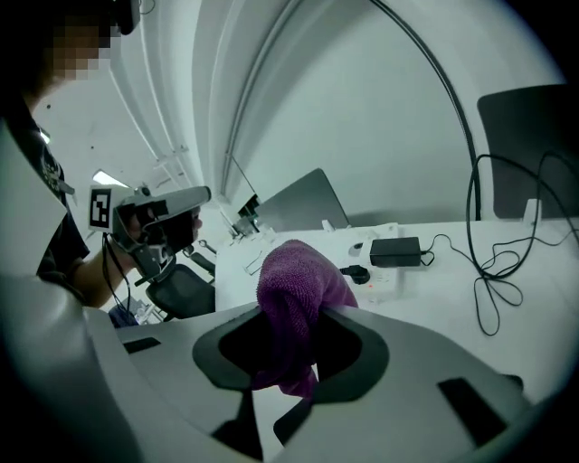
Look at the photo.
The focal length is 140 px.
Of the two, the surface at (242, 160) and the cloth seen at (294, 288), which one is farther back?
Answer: The surface at (242, 160) is more distant.
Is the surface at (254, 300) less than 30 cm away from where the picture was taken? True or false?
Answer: False
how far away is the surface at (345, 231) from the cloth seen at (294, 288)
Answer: That's roughly 47.5 cm.
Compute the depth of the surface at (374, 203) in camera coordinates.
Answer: About 62.8 cm from the camera.
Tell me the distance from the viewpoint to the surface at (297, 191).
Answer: Maybe 57.8 cm.
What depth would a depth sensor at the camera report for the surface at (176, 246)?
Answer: It's 18.8 cm away.
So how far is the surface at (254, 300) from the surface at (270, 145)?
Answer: The distance is about 97.9 cm.
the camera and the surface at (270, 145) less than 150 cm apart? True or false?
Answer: True
